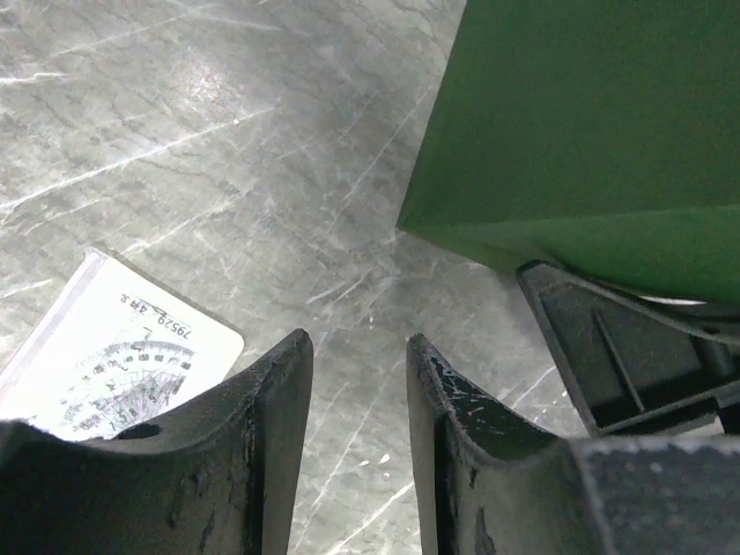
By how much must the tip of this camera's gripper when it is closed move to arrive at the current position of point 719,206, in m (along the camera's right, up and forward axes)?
(0.090, 0.036, -0.028)

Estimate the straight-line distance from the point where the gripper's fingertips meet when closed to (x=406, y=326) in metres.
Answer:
0.148

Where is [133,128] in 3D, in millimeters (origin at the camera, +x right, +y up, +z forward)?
(-108, 68, 230)

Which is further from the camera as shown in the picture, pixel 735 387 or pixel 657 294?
pixel 657 294

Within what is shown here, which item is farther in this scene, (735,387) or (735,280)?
(735,387)

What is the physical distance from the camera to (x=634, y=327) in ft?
0.722

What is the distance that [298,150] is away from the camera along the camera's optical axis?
26.2cm

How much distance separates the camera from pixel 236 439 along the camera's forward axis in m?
0.076

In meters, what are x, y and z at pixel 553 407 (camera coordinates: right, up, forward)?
(0.129, -0.092, 0.347)

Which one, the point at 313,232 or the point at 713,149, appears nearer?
the point at 713,149

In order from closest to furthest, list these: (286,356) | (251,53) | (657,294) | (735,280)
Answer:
(286,356) < (735,280) < (657,294) < (251,53)

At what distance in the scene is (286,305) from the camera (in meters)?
0.264

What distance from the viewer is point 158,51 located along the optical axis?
9.15 inches

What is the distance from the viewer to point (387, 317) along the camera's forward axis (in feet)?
0.949

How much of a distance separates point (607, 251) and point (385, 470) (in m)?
0.182

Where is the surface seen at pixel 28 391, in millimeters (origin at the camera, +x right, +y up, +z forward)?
(-148, -49, 216)

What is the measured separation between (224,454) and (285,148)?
21.1cm

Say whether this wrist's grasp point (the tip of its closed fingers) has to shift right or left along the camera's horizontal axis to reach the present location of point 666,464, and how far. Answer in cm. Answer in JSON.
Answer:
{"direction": "right", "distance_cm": 2.4}

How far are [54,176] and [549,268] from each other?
8.72 inches

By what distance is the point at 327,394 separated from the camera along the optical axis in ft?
0.906

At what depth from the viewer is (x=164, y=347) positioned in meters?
0.237

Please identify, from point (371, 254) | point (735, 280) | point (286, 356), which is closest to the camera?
point (286, 356)

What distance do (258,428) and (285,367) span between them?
2.4cm

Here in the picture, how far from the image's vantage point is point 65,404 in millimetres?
222

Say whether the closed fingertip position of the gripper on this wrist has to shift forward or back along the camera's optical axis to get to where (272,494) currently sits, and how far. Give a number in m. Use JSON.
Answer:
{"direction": "back", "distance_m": 0.049}

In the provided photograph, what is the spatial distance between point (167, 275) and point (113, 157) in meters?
0.058

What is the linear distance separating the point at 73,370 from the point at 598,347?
236mm
